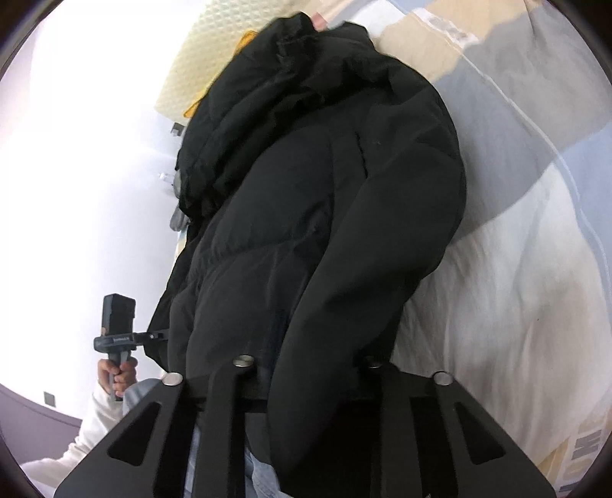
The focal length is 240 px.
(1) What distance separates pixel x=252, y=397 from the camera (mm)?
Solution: Roughly 72 millimetres.
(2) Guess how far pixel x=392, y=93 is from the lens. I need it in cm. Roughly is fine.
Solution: Roughly 16 centimetres.
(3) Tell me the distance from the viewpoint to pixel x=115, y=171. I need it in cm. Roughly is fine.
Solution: Roughly 122 centimetres.
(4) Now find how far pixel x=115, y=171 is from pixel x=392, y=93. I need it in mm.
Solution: Roughly 1862 millimetres.
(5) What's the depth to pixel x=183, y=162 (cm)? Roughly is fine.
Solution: Roughly 38 centimetres.
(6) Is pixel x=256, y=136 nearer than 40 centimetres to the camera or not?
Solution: Yep.
